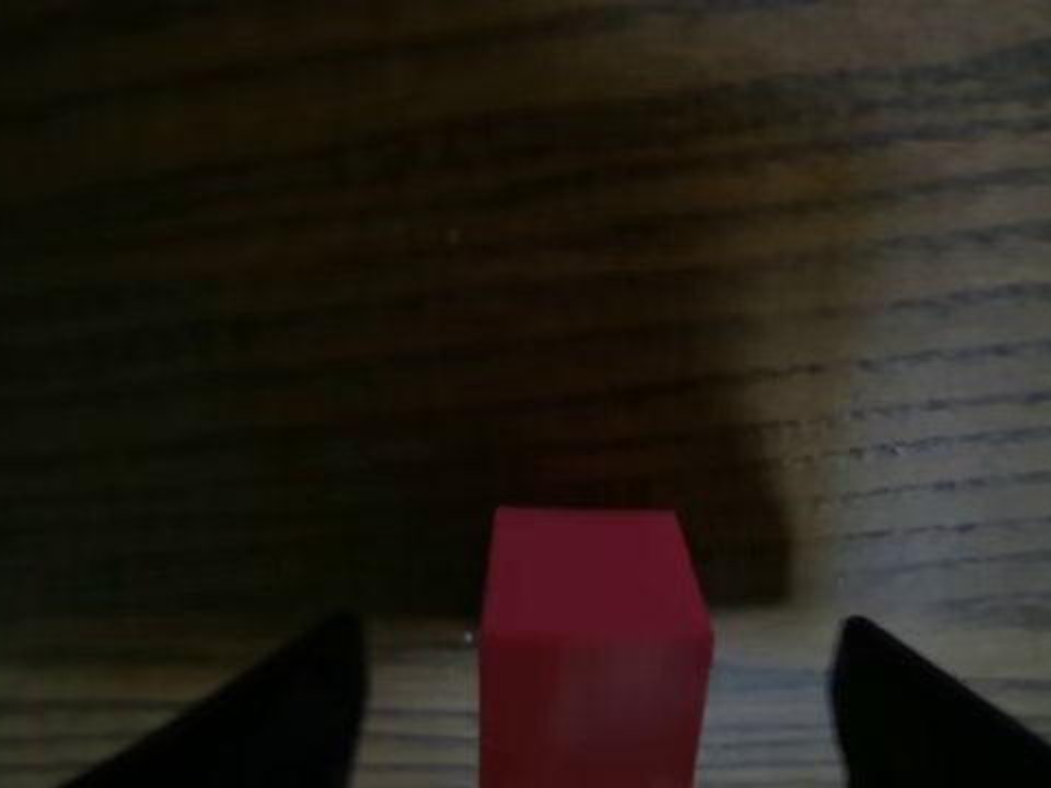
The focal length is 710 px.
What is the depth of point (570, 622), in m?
0.076
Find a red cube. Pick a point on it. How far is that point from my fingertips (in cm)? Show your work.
Where the fingertips would meet: at (590, 658), depth ≈ 9.6 cm
Red cube: at (596, 624), depth ≈ 7.6 cm
Forward = object depth − fingertip depth = 7.6 − 9.6 = -2.0 cm
Right of the fingertips ≈ 0.1 cm
Down from the fingertips ≈ -1.1 cm
Total distance = √(forward² + right² + down²) = √((-2.0)² + 0.1² + (-1.1)²) = 2.3 cm
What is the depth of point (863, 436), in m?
0.100
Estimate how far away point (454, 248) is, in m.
0.087
